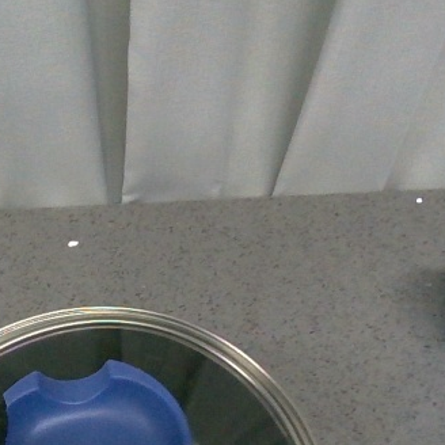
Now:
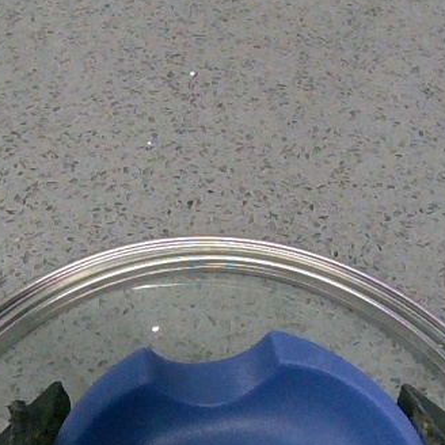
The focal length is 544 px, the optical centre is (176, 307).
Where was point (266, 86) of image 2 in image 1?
out of view
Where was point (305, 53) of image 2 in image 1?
out of view
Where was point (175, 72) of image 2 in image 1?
out of view
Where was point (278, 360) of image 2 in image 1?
moved
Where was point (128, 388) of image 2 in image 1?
moved
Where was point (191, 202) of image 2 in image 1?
out of view
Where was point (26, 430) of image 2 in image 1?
on the gripper
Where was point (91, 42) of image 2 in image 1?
out of view
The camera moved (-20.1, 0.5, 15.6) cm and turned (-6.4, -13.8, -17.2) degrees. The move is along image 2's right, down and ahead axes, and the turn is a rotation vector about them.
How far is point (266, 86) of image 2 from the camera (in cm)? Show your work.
Same point in image 1: out of view, so can't triangulate
Estimated depth ≈ 22.3 cm
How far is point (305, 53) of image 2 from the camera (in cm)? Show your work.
Same point in image 1: out of view, so can't triangulate
Estimated depth ≈ 23.6 cm
